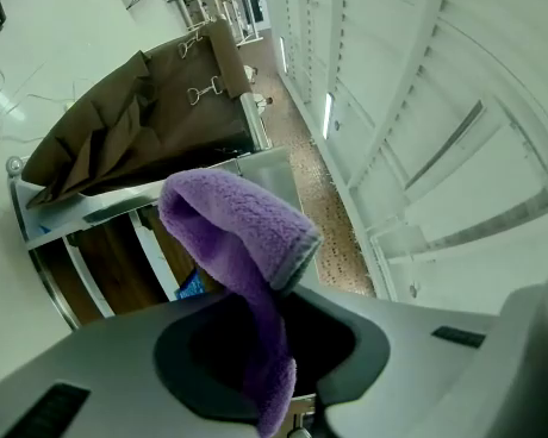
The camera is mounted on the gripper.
Depth of the spot at pixel (324, 208) minus depth of the spot at pixel (403, 252)?
roughly 1.28 m
Of the purple cloth and the spot at pixel (363, 271), which is a longer way from the camera?
the spot at pixel (363, 271)
